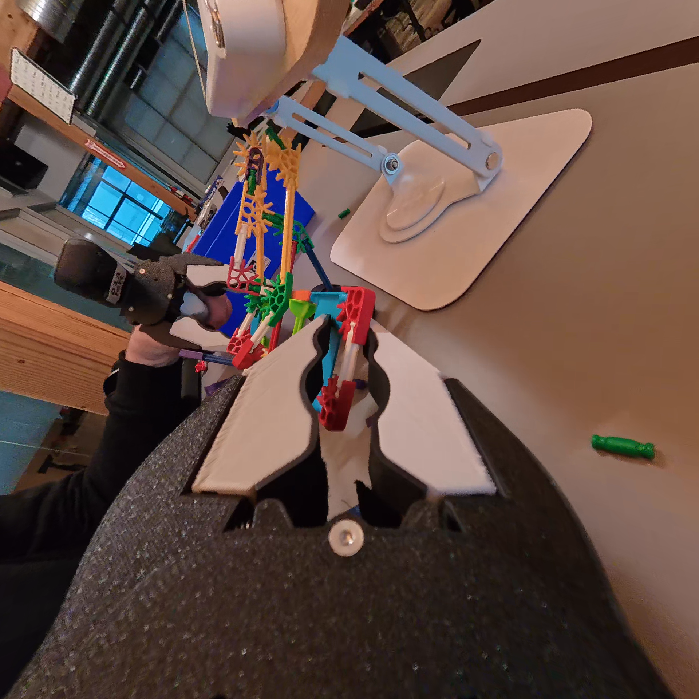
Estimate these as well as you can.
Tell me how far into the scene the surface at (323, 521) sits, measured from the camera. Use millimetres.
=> Roughly 202 mm
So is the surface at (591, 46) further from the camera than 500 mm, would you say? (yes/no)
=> No
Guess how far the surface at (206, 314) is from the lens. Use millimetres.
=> Roughly 362 mm
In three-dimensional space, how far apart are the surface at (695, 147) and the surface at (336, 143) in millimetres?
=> Roughly 255 mm
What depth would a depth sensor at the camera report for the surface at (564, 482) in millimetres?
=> Roughly 124 mm
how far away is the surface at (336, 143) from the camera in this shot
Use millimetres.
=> Roughly 289 mm
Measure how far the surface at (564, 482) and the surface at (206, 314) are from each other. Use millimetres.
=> Roughly 371 mm
